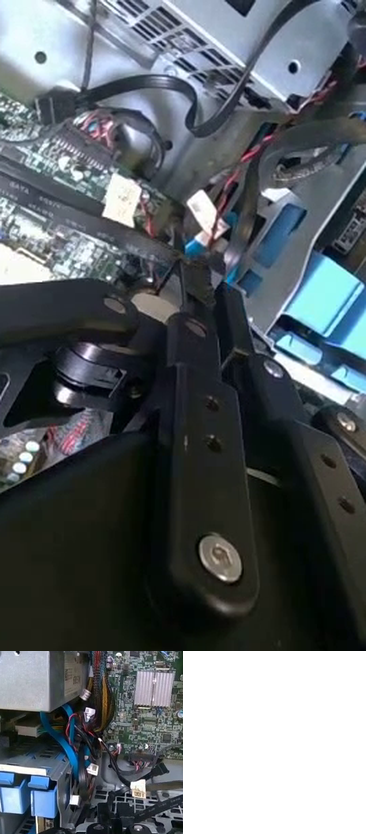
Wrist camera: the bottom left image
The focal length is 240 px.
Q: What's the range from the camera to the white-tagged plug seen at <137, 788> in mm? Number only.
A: 223
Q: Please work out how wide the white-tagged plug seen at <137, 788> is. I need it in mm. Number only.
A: 14
